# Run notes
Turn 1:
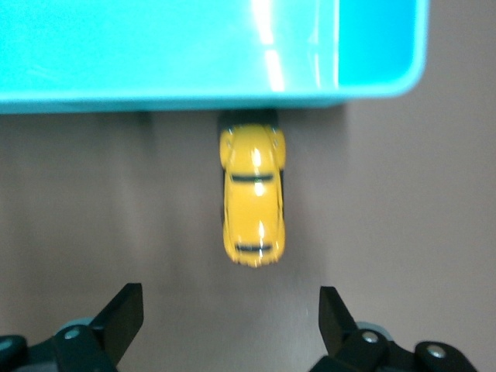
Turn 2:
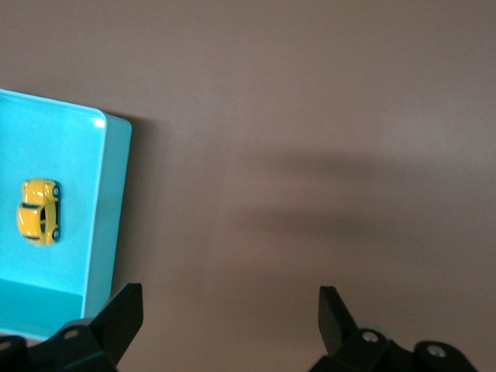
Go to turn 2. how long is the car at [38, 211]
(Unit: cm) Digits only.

10.1

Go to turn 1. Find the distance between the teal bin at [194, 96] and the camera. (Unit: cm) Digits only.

14.1

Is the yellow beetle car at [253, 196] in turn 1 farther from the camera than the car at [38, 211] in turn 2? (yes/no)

No.

